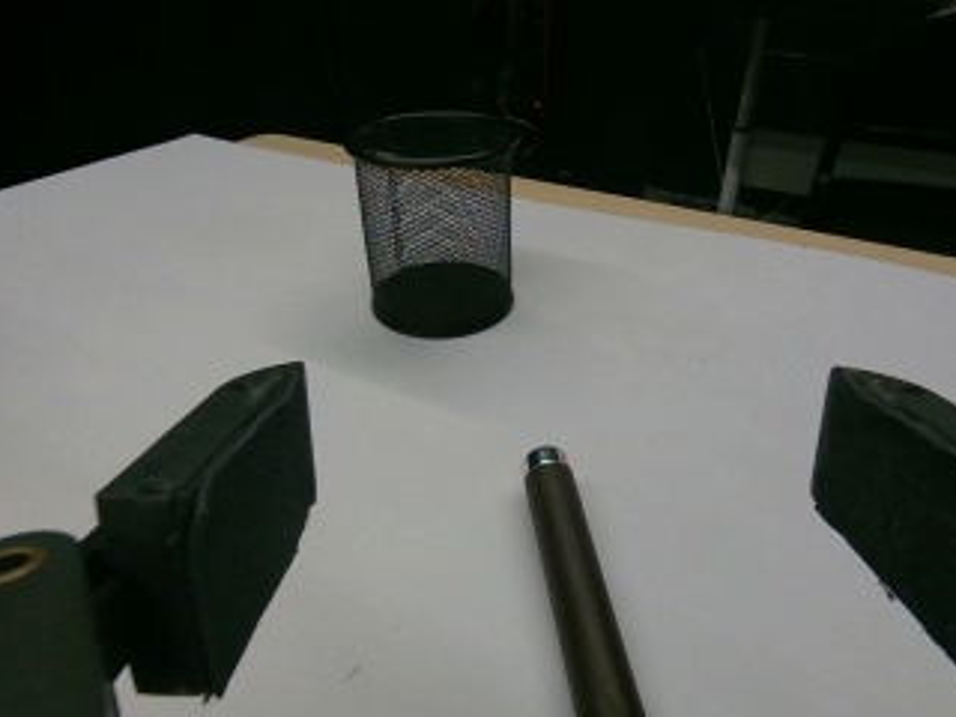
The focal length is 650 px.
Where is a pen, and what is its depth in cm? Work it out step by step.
Pixel: (578, 590)
Edges: (552, 593), (600, 579)
Size in pixels = √((600 - 552)² + (593 - 579)²) = 50 px
Physical size ≈ 1.6 cm
Distance from the camera = focal length · physical size / size in pixels = 650 · 1.6 / 50 = 20.8 cm
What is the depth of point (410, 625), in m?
0.212
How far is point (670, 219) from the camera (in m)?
0.524
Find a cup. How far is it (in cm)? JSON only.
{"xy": [443, 222], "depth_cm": 31.5}
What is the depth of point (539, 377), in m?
0.325
